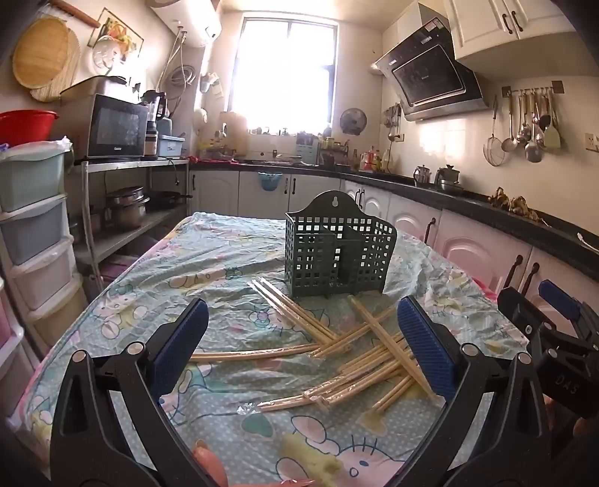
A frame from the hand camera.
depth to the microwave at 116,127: 0.67 m
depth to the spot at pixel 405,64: 1.18 m
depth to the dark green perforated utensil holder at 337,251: 0.36 m
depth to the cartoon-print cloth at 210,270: 0.41 m
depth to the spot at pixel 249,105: 2.13 m
